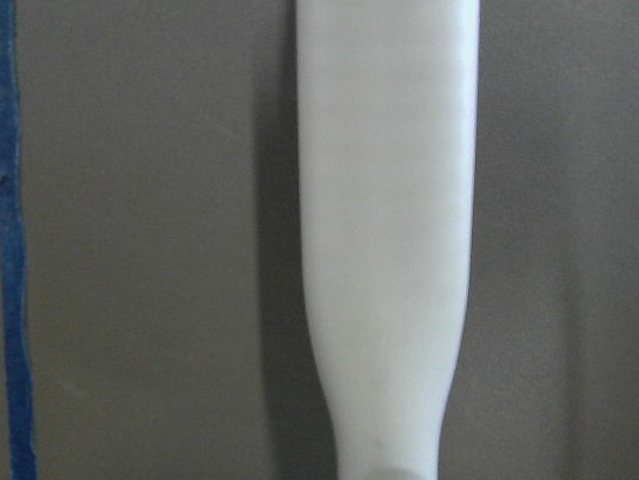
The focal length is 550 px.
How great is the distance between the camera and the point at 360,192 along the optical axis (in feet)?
0.317

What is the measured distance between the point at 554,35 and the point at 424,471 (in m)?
0.158

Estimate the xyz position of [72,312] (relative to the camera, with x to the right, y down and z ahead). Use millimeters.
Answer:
(-92, 27, 210)

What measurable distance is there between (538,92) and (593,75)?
0.020 meters

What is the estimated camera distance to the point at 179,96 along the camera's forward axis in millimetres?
199

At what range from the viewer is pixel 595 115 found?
0.192 m

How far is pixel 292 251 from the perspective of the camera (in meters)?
0.202

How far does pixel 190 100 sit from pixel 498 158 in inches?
4.44

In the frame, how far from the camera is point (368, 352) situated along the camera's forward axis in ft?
0.324

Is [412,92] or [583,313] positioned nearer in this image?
[412,92]

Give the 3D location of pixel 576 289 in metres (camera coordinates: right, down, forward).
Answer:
(0.093, 0.018, 0.198)

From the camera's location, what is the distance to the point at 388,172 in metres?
0.096

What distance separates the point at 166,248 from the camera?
0.205 m

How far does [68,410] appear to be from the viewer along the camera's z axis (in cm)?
21.3

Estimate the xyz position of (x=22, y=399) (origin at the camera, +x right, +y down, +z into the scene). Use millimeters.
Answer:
(-112, 60, 213)

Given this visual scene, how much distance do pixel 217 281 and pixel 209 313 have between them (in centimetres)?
1.3

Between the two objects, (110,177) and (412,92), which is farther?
(110,177)

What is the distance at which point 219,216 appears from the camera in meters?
0.203

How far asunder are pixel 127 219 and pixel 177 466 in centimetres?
9.5

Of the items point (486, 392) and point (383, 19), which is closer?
point (383, 19)

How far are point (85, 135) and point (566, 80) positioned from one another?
174 millimetres
